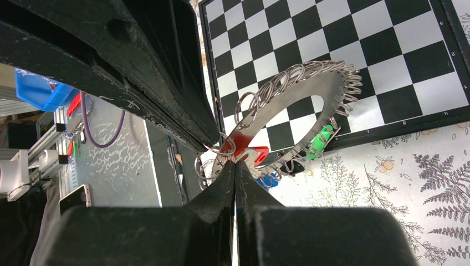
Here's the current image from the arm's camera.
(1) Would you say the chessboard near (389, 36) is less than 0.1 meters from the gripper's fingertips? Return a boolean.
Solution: false
